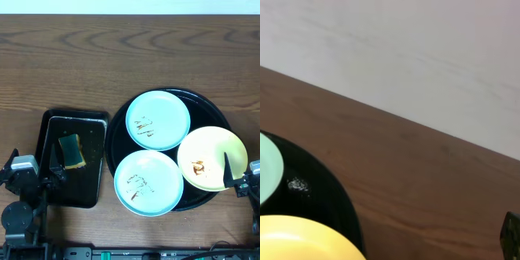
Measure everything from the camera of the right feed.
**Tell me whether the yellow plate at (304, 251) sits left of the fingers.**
Yes

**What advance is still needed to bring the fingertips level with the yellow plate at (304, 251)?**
106 mm

